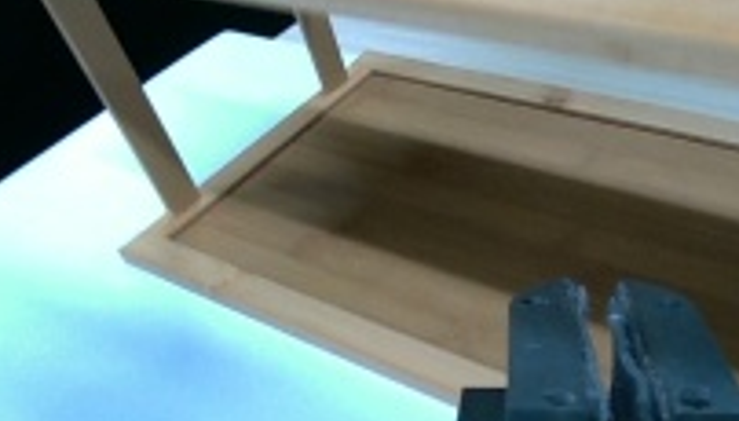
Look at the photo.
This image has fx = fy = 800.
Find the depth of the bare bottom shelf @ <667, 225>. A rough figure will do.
38 centimeters.

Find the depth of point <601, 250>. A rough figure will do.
38 centimeters.

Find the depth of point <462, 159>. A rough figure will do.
47 centimeters.

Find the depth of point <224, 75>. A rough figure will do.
64 centimeters.

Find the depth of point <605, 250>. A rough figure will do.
38 centimeters.

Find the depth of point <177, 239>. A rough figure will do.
48 centimeters.

